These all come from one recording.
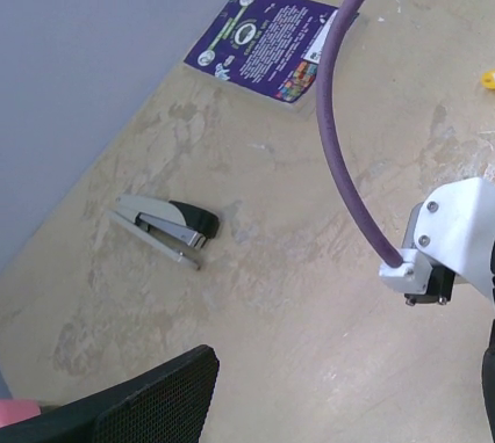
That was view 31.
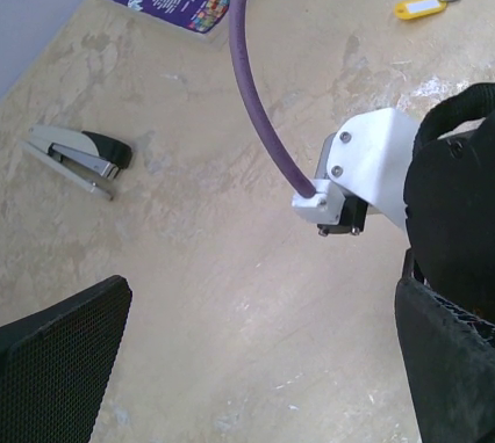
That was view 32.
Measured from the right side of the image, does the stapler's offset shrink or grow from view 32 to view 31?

shrink

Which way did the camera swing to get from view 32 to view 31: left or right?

left

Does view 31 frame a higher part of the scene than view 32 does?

yes

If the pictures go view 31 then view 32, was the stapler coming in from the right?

yes

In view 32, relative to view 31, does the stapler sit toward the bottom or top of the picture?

top

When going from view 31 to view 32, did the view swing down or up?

down

